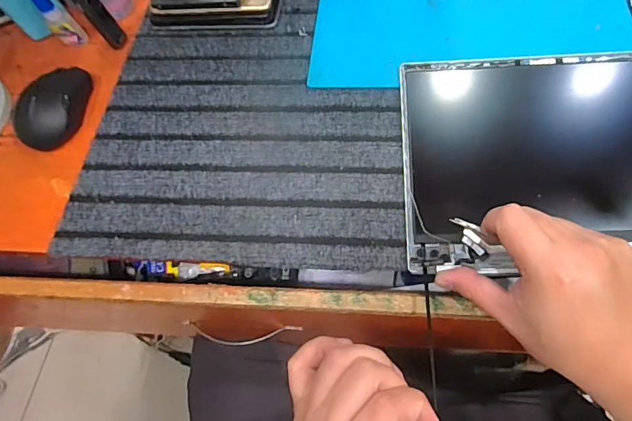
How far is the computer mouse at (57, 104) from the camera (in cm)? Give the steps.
Opposite edges: (53, 70), (52, 151)
Actual span ~ 8.6 cm
Span in the image = sqrt((53 - 52)**2 + (151 - 70)**2) = 81 px
Focal length ~ 440 px
Depth = focal length * actual span / span in the image = 440 * 8.6 / 81 = 46.7 cm
